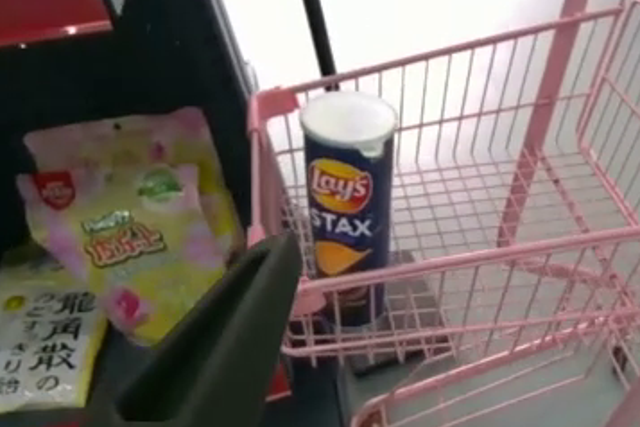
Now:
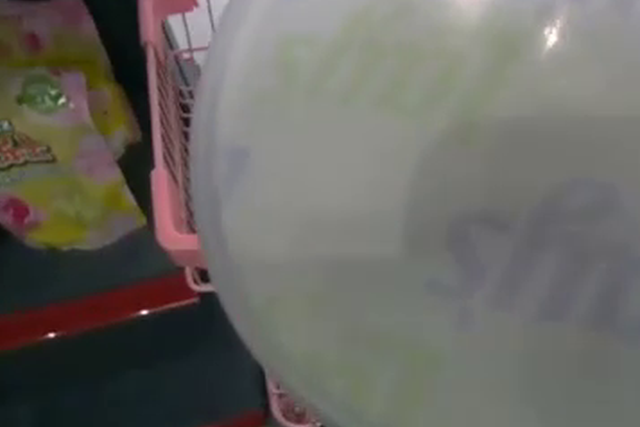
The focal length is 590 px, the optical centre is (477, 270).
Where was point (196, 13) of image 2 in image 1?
[296, 114]
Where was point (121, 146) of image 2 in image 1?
[226, 250]
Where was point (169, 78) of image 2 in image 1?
[270, 164]
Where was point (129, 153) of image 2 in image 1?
[232, 256]
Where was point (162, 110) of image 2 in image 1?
[261, 183]
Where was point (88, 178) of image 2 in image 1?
[193, 266]
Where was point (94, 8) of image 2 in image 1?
[210, 120]
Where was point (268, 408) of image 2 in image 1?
out of view
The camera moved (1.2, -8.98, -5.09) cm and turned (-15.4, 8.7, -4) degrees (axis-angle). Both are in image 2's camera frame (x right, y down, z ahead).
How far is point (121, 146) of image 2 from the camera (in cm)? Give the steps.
Same point in image 1: (226, 250)
Lens distortion: small
Without the rotation = (226, 250) rotated by (15.4, -8.7, 4) degrees = (102, 53)
Shift in y = 53 − 146 = -93 px
Pixels from centre = 53 − 270 = -217 px
Depth = (focal length × move down − pixels from centre × move ahead) / shift = (590 × (-8.98) − (-217) × (-5.09)) / (-93) = (-5298.2 − 1104.53) / (-93) = -6402.73 / (-93) = 68.8 cm
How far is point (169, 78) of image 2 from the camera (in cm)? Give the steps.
Same point in image 1: (270, 164)
Lens distortion: small
Without the rotation = (270, 164) rotated by (15.4, -8.7, 4) degrees = (151, -49)
Shift in y = -49 − 78 = -127 px
Pixels from centre = -49 − 270 = -319 px
Depth = (focal length × move down − pixels from centre × move ahead) / shift = (590 × (-8.98) − (-319) × (-5.09)) / (-127) = (-5298.2 − 1623.71) / (-127) = -6921.91 / (-127) = 54.5 cm
